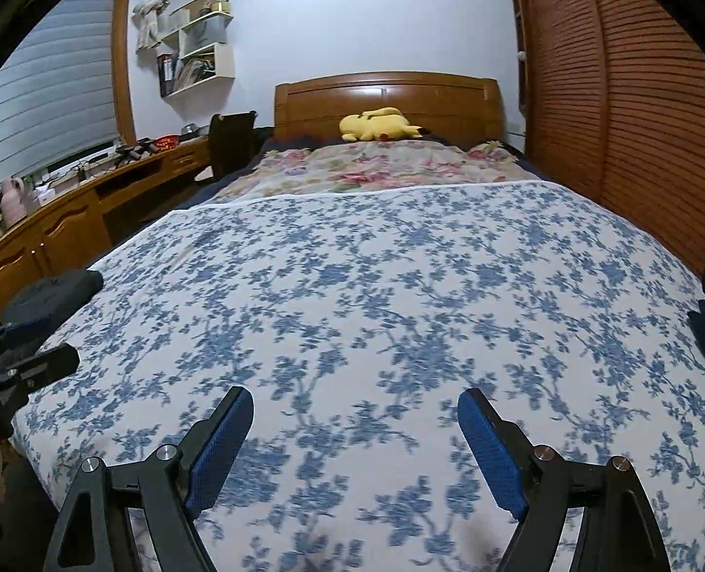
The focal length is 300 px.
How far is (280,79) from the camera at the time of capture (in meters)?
1.645

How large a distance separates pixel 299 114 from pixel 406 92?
2.294 feet

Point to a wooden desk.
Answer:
[66,214]

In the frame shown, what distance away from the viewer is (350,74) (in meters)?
1.613

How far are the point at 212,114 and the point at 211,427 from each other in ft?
7.679

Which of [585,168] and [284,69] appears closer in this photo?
[585,168]

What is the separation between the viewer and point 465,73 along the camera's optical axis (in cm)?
151.9

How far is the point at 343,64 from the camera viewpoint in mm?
1581

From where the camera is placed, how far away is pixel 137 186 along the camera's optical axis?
3.960 ft

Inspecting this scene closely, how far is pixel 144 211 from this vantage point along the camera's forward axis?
4.257 ft

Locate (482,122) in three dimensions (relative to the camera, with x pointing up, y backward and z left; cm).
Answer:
(109.6, -162.9, -83.8)

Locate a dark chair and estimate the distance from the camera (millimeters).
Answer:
[232, 141], 1355 millimeters

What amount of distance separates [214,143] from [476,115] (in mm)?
1565

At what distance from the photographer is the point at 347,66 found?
1588mm

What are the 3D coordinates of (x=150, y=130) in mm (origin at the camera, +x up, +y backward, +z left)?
(1168, -1597, 1444)

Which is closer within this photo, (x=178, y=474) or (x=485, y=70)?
(x=178, y=474)

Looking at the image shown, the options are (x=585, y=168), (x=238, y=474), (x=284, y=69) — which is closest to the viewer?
(x=238, y=474)

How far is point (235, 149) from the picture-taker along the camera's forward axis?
1420mm

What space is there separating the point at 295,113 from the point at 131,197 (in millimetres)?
1140
